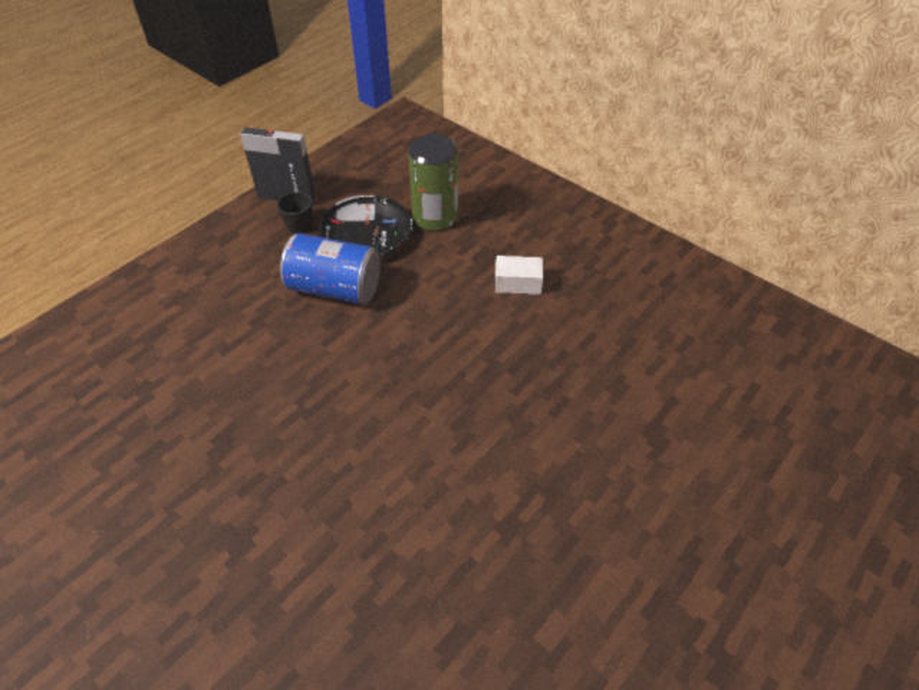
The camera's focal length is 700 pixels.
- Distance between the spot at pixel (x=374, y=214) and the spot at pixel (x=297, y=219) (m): 0.11 metres
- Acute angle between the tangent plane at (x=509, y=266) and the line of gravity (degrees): 90 deg
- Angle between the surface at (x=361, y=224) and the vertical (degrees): 90 deg
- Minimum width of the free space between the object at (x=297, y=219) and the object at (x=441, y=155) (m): 0.14 metres
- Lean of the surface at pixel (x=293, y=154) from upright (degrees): 0 deg
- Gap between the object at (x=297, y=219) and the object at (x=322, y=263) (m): 0.06 metres
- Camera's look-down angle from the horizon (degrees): 51 deg
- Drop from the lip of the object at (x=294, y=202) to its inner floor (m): 0.04 metres
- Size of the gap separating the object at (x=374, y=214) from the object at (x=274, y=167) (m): 0.04 metres
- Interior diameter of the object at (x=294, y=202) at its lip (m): 0.04 metres
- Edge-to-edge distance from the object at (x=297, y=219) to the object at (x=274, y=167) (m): 0.02 metres
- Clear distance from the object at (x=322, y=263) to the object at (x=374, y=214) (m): 0.01 metres
